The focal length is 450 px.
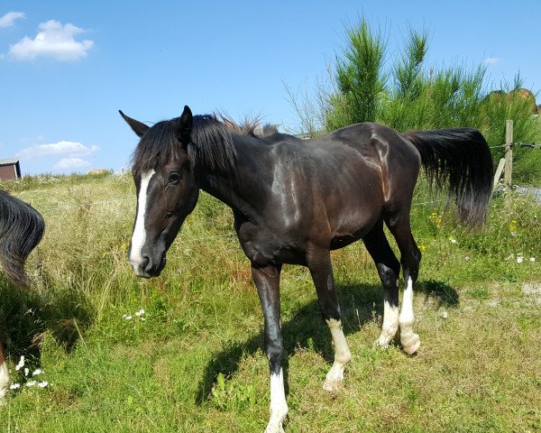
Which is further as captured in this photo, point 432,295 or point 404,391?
point 432,295

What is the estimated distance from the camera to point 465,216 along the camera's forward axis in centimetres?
499

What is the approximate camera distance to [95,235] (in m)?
5.44

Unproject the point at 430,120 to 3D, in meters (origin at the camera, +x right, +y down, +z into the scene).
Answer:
(3.06, -1.84, 8.59)

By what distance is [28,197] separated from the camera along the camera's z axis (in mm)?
12977

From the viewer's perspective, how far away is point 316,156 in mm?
3475

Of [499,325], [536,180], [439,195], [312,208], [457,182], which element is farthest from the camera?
[536,180]

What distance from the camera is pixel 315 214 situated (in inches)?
125

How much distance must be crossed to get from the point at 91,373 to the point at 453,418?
9.30 feet

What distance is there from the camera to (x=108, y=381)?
368 centimetres

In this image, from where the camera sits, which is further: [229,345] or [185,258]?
[185,258]

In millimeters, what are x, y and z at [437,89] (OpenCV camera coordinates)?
(3394, -2571, 9125)

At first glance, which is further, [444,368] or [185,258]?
[185,258]

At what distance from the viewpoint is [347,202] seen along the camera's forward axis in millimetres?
3500

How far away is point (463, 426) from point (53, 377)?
3.16m

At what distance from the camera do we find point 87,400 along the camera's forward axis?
3.41m

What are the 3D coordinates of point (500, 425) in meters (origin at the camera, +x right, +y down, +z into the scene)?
(1.38, 1.25, 2.69)

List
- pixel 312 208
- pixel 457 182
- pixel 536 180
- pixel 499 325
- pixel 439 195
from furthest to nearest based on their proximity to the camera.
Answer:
pixel 536 180 > pixel 439 195 > pixel 457 182 > pixel 499 325 > pixel 312 208

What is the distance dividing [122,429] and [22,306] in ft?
7.24

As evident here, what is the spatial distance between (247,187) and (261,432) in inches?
63.2

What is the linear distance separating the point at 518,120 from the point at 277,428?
8.86 meters

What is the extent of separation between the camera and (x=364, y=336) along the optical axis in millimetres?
4230

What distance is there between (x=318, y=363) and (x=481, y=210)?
254 centimetres
